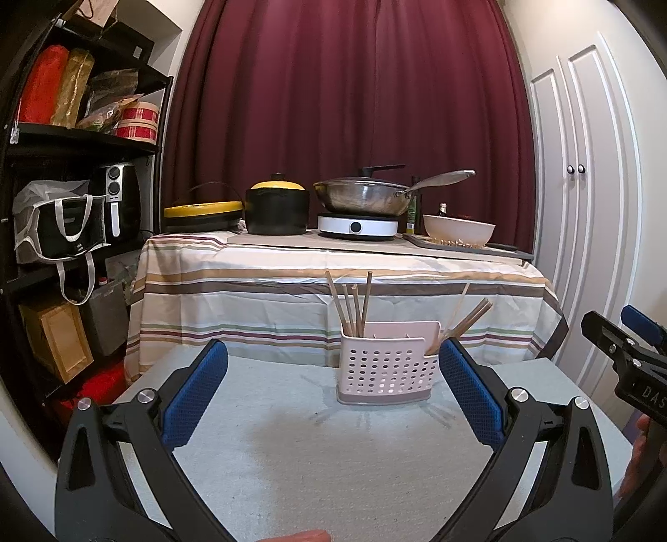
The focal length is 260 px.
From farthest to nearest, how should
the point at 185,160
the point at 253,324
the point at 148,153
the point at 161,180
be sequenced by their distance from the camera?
the point at 185,160, the point at 161,180, the point at 148,153, the point at 253,324

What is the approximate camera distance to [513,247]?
0.742 m

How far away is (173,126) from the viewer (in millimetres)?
896

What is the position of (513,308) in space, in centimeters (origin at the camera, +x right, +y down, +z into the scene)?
(49.2, 10.6, 56.9)

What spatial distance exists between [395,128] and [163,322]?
3.777 feet

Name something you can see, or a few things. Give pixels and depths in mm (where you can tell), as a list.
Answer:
- striped-cloth table (337, 274)
- pale pink perforated utensil holder (386, 367): 406 mm
- black pot (277, 209): 746 mm
- white cooker (376, 227): 697 mm
- white bowl (459, 229): 636 mm
- grey table mat (325, 459): 298 mm

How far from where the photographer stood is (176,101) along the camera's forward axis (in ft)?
2.810

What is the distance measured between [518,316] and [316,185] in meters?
0.705

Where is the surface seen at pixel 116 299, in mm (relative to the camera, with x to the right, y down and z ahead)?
(-743, 104, 641)

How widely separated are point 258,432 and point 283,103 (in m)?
1.207

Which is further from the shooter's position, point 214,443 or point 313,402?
point 313,402

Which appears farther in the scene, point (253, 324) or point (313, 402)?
point (253, 324)

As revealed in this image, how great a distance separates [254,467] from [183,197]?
3.727 feet

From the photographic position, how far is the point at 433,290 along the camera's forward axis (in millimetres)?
584

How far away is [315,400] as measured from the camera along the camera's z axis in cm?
42.9

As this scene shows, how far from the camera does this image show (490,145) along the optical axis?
3.071ft

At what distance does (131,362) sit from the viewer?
61.3cm

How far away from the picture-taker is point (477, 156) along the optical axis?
96.6 cm
